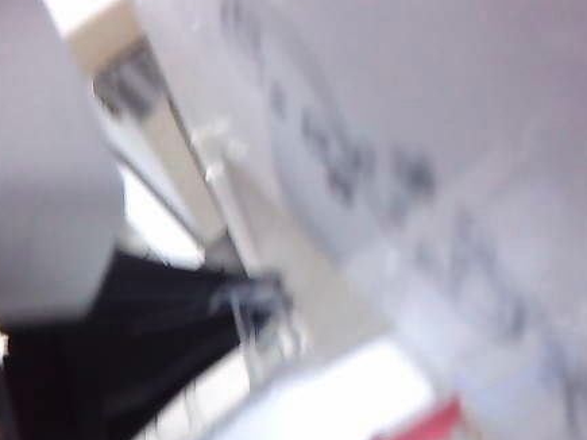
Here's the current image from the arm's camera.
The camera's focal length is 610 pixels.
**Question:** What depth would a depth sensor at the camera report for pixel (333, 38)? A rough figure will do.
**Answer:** about 3 inches

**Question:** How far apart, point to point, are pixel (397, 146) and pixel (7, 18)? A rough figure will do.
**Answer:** about 2 inches

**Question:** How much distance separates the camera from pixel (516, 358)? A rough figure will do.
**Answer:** about 3 inches

